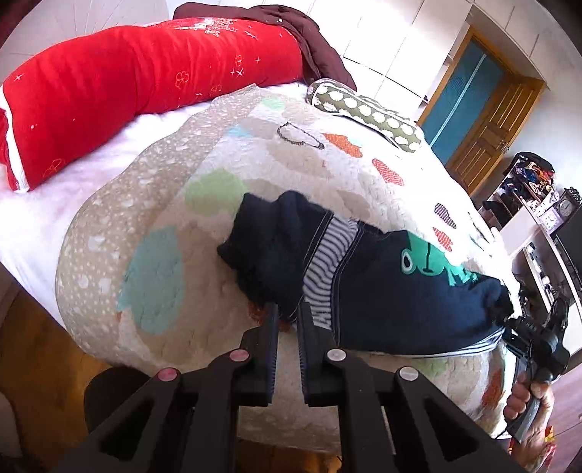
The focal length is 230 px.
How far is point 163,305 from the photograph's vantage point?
159mm

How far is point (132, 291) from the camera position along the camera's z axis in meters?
0.154

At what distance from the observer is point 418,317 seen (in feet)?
0.730

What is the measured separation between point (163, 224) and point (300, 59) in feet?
2.793

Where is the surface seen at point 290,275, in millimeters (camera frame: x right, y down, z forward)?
(-1, 32, 190)

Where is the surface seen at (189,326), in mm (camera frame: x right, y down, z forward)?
(-79, 69, 159)

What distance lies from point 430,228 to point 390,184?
0.120 m

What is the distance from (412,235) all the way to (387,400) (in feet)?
0.880

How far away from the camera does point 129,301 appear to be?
0.150 m

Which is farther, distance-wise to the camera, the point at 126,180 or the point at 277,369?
the point at 126,180

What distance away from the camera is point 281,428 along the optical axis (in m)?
0.134

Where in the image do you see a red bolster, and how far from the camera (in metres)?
(137, 83), 0.241 metres

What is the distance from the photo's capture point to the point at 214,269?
195 mm

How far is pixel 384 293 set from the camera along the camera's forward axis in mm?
226

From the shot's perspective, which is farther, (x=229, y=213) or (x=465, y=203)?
(x=465, y=203)

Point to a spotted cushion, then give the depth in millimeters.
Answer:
(366, 113), 641 millimeters

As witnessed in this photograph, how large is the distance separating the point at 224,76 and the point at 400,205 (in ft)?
1.496

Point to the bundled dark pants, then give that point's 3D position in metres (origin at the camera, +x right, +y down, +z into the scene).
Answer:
(366, 280), at (0.076, 0.044, 0.224)

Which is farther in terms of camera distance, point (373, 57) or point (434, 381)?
point (373, 57)

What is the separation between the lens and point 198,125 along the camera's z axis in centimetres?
35.6
